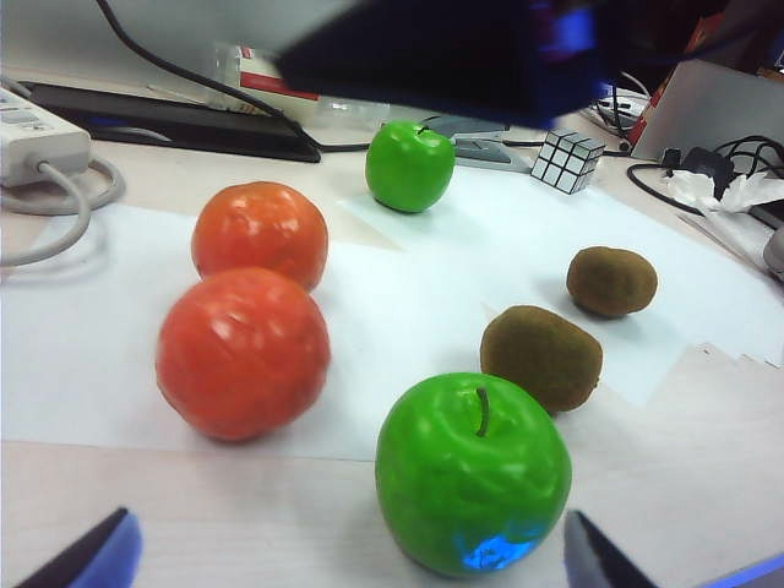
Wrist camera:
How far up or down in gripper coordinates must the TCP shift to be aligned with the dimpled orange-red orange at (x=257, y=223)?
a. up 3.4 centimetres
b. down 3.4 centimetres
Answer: b. down 3.4 centimetres
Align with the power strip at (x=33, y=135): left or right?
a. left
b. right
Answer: a. left
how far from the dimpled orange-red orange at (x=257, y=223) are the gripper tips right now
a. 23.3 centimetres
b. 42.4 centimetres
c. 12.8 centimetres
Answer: a. 23.3 centimetres
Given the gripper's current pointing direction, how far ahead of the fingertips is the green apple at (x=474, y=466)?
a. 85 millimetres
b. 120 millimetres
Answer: a. 85 millimetres
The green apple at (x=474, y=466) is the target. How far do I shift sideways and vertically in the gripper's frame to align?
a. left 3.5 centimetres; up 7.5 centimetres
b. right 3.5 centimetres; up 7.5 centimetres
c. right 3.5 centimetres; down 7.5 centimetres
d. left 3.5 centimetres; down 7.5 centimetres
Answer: c. right 3.5 centimetres; down 7.5 centimetres
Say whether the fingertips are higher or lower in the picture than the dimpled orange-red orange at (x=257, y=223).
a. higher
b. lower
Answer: b. lower
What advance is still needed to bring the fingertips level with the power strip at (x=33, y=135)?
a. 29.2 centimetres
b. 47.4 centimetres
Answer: a. 29.2 centimetres
